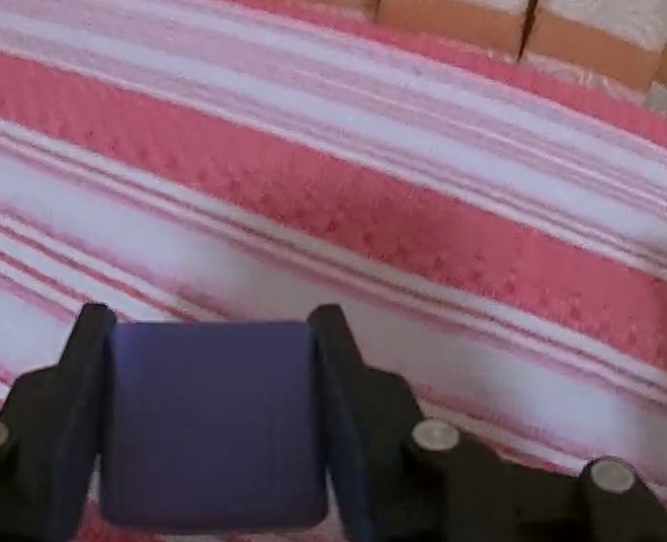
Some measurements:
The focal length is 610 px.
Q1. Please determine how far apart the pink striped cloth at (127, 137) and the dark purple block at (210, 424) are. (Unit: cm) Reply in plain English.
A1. From the pink striped cloth at (127, 137) to the dark purple block at (210, 424) it is 17.7 cm.

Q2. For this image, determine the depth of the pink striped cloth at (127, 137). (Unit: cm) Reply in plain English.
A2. The pink striped cloth at (127, 137) is at a depth of 24.1 cm.

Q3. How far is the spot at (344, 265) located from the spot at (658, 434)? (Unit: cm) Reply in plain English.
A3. The actual distance between the spot at (344, 265) and the spot at (658, 434) is close to 13.0 cm.

